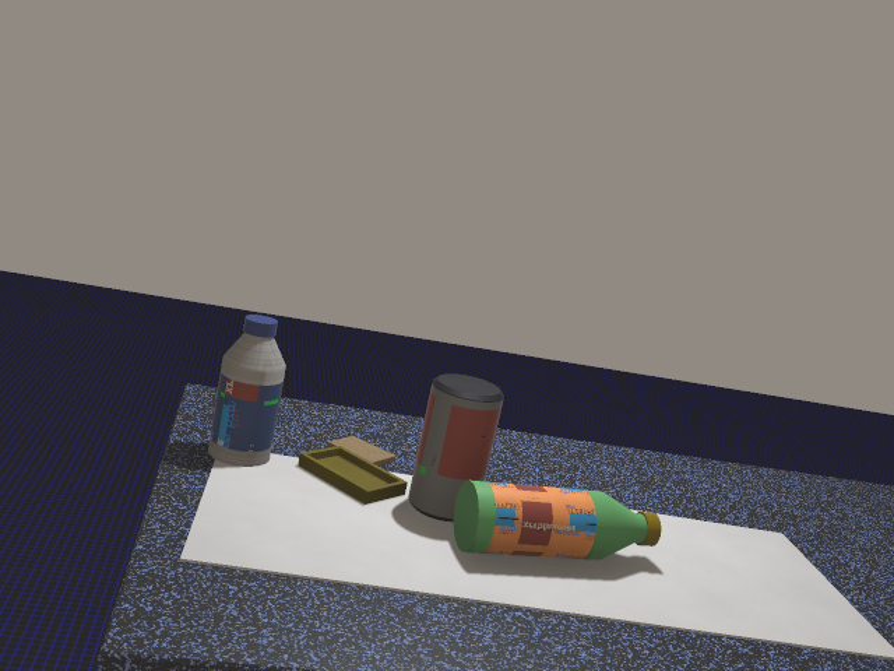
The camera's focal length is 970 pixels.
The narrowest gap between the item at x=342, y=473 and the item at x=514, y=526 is 8 cm.
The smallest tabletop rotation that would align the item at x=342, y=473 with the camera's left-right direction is 41°.
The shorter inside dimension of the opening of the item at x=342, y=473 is 4 cm.
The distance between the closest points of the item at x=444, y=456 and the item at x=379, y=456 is 7 cm.
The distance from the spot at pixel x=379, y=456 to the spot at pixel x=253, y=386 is 17 cm.
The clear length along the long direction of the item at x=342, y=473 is 8 cm.
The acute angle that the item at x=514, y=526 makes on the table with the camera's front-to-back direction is 71°.
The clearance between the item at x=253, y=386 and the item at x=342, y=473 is 3 cm.
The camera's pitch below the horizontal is 13°.
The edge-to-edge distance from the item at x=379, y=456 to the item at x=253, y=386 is 7 cm.
